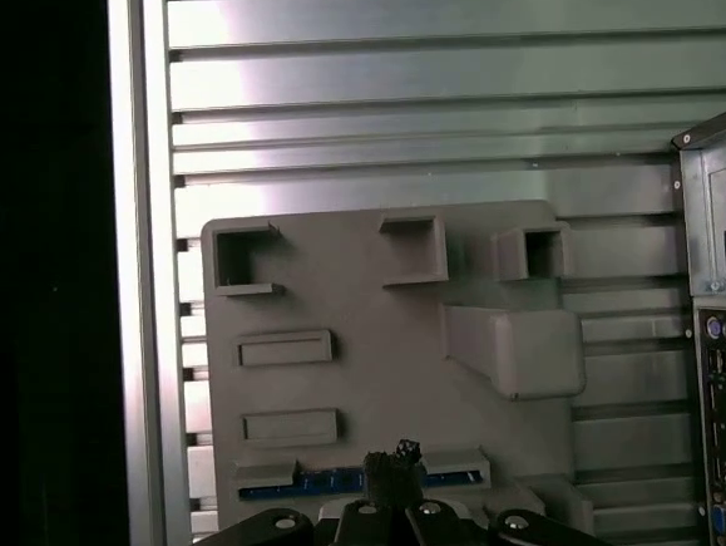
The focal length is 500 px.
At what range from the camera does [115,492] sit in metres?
1.08

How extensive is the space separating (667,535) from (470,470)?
5.73 inches

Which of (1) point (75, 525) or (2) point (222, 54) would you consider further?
(1) point (75, 525)

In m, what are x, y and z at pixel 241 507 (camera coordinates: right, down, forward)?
(-0.073, 0.140, 0.293)

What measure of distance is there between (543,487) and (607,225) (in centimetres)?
16.7

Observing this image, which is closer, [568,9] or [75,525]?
[568,9]

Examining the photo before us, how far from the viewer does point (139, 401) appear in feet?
0.99

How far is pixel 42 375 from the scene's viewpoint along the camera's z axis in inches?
42.64

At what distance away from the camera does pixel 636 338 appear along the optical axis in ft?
1.03

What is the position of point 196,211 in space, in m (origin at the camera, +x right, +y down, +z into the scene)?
(-0.103, -0.038, 0.308)

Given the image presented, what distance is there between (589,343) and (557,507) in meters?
0.10

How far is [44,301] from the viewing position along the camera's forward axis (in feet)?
3.58

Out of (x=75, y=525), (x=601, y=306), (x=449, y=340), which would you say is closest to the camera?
(x=449, y=340)

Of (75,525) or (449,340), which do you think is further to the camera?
(75,525)

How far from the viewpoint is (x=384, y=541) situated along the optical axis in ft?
0.29

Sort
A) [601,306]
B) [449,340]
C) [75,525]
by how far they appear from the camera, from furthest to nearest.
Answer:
[75,525] > [601,306] > [449,340]

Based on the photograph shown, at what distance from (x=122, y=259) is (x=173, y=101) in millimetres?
104

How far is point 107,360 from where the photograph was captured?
1087mm

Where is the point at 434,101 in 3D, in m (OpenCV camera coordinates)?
(0.045, -0.108, 0.314)

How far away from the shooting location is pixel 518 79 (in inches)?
12.45

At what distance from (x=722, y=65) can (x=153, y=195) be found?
1.228ft

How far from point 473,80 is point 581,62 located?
7.1 cm

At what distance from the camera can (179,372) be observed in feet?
0.99
